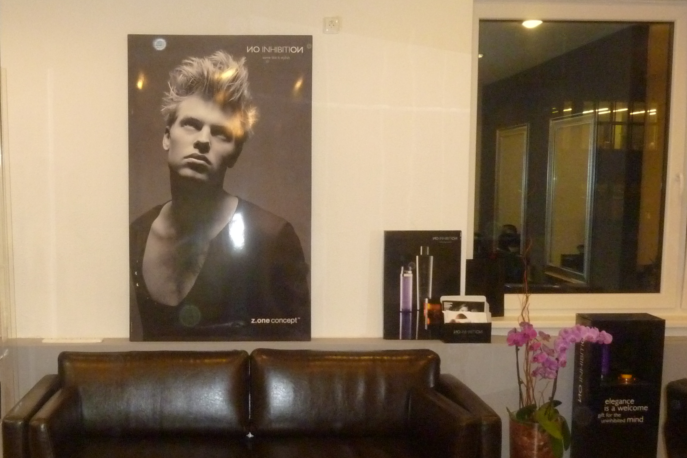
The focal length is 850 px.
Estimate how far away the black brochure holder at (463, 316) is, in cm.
431.0
